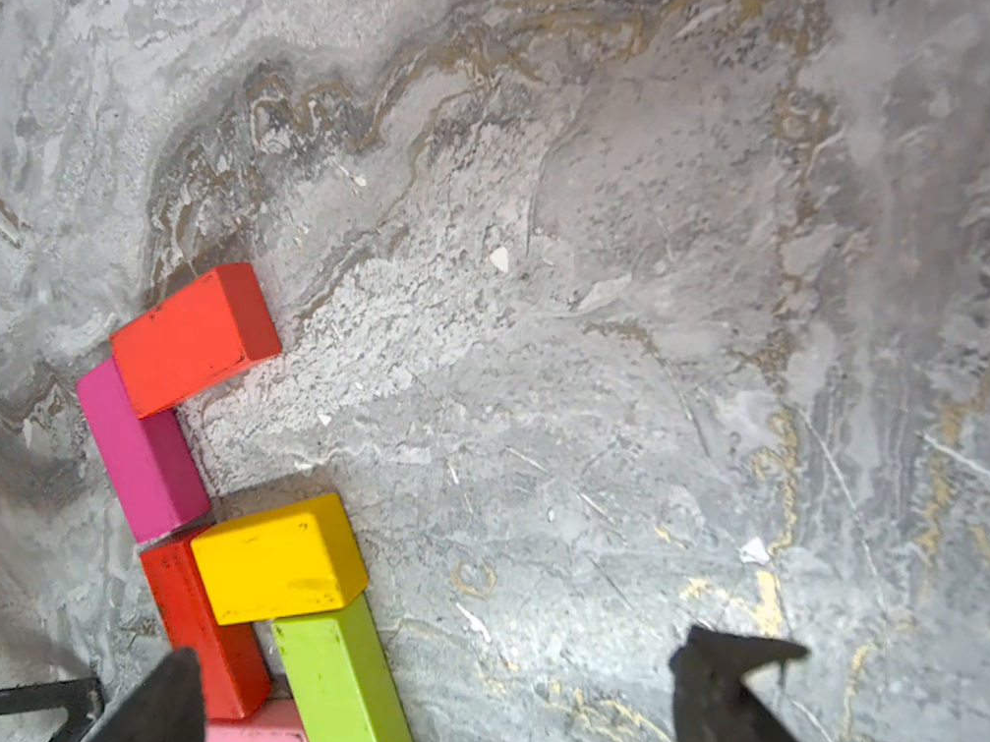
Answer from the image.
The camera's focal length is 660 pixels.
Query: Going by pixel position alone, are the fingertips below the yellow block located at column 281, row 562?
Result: yes
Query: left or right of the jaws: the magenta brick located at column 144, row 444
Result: left
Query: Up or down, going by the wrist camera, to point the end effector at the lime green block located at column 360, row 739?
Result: down
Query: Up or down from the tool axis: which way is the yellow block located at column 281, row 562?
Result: down
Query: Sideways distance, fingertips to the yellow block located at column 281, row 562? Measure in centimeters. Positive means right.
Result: -5.2
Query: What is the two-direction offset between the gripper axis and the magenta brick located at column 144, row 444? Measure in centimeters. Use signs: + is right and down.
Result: [-10.7, 5.4]
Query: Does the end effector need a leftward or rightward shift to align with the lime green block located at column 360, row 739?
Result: left
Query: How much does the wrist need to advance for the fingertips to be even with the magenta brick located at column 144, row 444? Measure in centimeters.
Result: 12.4
